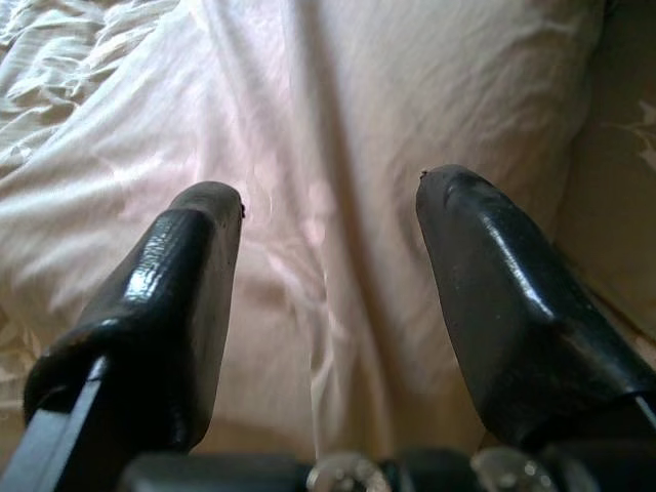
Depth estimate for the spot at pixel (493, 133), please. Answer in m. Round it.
0.19m
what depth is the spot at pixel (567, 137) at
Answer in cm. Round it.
22cm
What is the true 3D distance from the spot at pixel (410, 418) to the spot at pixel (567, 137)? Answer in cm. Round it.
17cm
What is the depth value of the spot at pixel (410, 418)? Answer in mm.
143mm
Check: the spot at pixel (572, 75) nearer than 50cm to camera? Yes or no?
yes
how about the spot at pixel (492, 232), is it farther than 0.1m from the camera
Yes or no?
no
